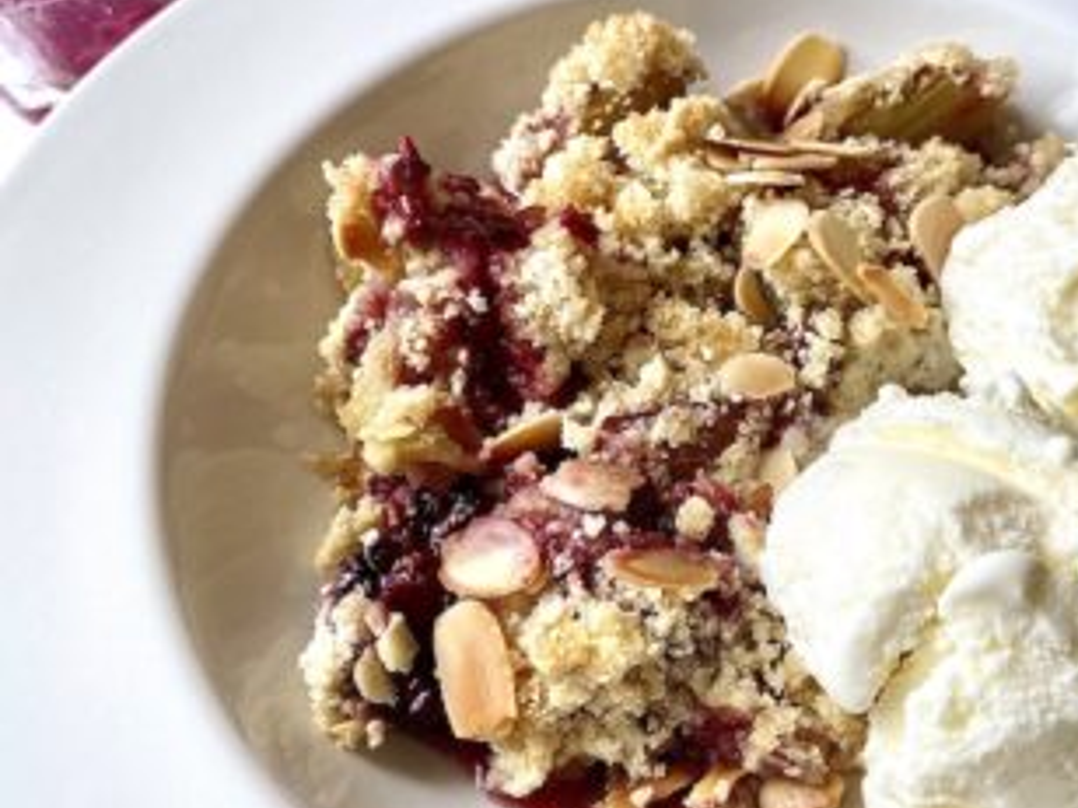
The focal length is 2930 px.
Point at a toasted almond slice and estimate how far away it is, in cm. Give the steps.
Location: (474, 669)
Edges: (463, 606), (484, 736)
Size in the image = sqrt((484 - 463)^2 + (736 - 606)^2) = 132 px
Actual size: about 1.8 cm
Depth = focal length * actual size / size in the image = 2930 * 1.8 / 132 = 40.0 cm
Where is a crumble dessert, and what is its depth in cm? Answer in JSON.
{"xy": [638, 435], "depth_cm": 41.1}
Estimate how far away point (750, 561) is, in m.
0.399
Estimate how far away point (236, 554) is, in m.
0.413
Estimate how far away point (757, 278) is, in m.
0.429
